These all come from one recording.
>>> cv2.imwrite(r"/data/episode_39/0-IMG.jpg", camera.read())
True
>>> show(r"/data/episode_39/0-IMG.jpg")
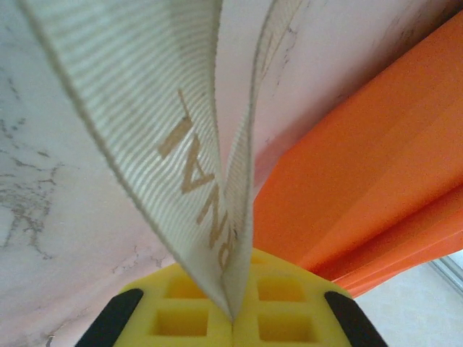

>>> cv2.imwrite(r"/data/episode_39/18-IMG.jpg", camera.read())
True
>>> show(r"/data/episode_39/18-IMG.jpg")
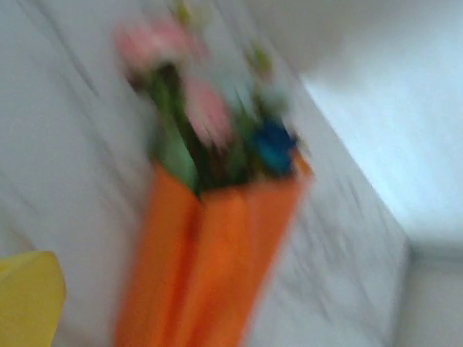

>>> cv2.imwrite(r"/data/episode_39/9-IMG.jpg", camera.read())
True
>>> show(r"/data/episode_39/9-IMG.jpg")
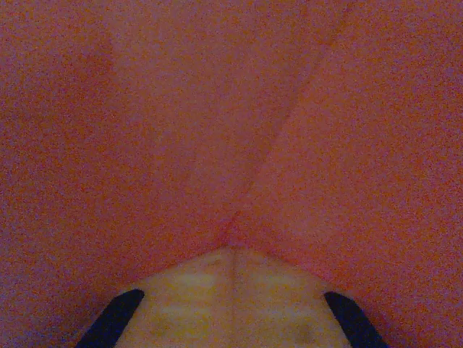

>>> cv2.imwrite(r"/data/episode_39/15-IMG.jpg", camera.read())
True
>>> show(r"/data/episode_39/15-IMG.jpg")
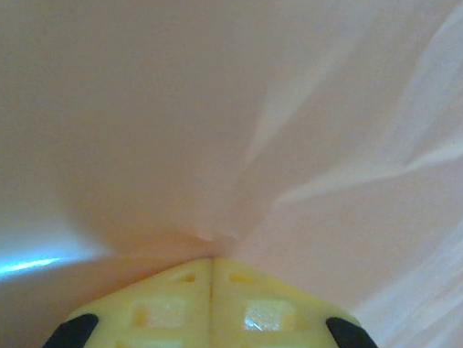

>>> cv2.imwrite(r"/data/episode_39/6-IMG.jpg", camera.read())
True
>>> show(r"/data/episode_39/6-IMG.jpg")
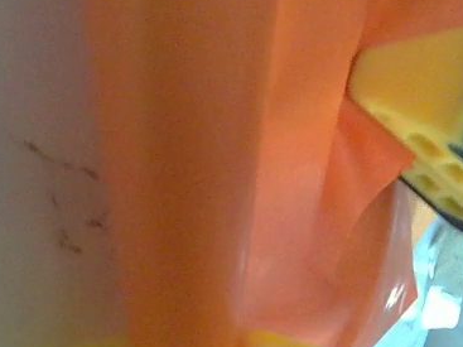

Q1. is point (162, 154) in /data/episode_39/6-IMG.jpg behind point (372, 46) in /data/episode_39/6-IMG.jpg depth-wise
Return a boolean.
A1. False

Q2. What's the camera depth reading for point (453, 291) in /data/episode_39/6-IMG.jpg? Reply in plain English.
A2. Depth: 39.4cm.

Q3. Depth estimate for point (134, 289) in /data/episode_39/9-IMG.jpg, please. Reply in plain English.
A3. Looks like 6.6cm.

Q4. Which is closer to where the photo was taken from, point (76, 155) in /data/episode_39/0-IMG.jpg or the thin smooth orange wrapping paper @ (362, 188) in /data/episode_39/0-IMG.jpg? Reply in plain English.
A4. Point (76, 155) in /data/episode_39/0-IMG.jpg is nearer.

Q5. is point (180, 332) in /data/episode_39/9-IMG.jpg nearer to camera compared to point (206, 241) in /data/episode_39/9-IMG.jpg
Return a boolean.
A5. True

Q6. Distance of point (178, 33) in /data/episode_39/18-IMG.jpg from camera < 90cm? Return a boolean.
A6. True

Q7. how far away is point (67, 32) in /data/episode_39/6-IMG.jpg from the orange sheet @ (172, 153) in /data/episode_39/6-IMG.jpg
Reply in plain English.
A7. roughly 2.4cm

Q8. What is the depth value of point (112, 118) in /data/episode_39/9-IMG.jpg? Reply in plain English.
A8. The depth is 5.2cm.

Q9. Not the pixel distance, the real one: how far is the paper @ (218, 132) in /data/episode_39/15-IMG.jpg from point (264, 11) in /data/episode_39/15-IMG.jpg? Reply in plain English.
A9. The distance is about 2.5cm.

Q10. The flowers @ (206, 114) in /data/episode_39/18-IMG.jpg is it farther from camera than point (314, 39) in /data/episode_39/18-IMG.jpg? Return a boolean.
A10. False

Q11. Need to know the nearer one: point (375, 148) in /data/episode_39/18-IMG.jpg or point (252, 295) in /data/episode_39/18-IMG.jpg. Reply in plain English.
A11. It looks like point (252, 295) in /data/episode_39/18-IMG.jpg is nearer.

